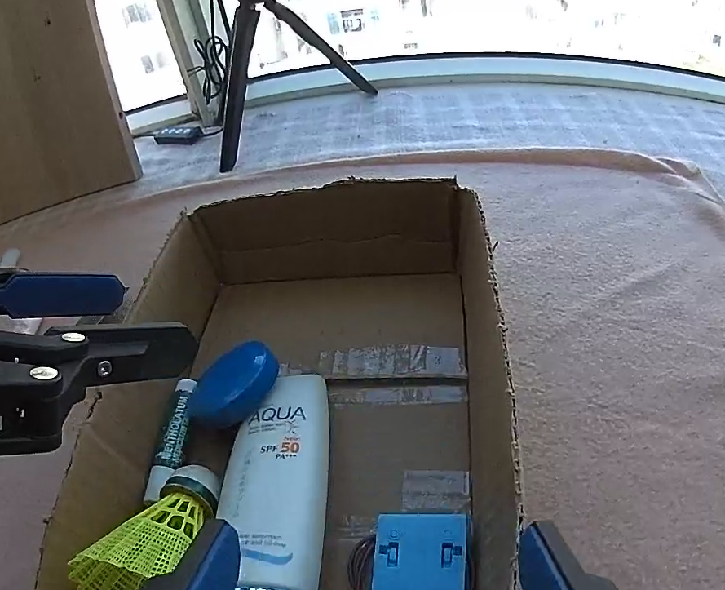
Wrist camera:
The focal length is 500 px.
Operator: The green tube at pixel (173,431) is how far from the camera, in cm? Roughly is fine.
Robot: about 23 cm
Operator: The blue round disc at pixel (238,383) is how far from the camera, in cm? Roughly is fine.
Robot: about 23 cm
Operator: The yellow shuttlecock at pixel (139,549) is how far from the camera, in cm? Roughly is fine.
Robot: about 15 cm
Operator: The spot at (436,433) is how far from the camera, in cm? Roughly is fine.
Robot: about 23 cm
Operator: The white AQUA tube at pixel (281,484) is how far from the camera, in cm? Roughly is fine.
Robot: about 19 cm
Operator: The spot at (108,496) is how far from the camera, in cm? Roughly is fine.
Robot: about 19 cm
